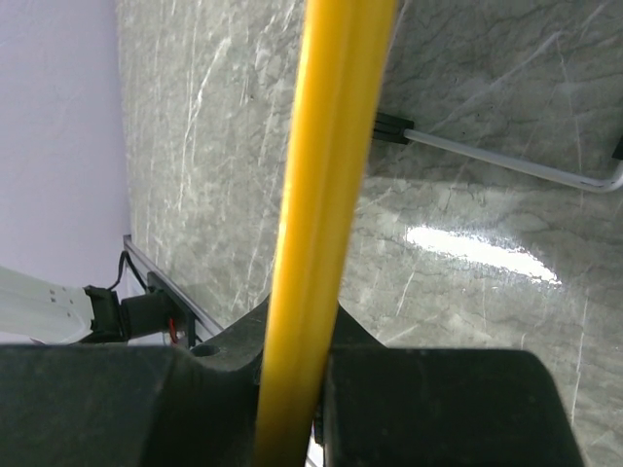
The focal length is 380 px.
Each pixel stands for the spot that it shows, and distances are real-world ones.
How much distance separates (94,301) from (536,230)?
1.810 ft

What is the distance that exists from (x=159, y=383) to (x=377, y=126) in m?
0.20

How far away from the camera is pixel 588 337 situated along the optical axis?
15.2 cm

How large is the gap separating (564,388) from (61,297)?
21.27 inches

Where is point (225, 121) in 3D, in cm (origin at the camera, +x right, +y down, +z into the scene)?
(-9.5, -11.1, 38.4)

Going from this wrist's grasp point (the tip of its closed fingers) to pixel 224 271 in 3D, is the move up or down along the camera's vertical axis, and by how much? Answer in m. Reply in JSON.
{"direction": "down", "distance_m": 0.027}

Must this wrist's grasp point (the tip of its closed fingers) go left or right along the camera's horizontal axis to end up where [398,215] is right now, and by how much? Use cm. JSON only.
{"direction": "right", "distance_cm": 5.1}

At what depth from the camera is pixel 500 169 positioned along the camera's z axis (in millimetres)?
173

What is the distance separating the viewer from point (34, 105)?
2.203ft

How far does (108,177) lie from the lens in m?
0.77

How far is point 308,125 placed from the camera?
0.147 feet

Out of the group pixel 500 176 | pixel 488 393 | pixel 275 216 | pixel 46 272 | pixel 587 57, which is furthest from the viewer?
pixel 46 272

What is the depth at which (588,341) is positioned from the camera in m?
0.15

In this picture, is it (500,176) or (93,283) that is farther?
(93,283)

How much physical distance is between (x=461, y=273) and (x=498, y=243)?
26 mm

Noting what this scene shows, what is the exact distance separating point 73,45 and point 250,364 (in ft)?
2.76

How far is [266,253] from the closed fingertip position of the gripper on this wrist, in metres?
0.21

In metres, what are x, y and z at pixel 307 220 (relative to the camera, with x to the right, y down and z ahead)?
(-0.002, -0.001, 0.048)

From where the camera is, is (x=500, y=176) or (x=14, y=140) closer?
(x=500, y=176)

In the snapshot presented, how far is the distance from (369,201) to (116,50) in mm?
716

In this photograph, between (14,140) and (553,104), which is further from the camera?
(14,140)

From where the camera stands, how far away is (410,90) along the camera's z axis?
207 millimetres

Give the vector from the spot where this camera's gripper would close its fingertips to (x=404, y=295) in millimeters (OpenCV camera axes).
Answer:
(56, 19, 77)

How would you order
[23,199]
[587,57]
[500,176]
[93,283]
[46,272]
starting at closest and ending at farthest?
1. [587,57]
2. [500,176]
3. [23,199]
4. [46,272]
5. [93,283]

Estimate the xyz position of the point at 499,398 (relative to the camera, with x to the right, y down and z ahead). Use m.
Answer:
(0.014, 0.013, 0.030)

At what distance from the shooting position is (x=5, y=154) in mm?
663

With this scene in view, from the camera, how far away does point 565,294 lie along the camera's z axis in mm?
158
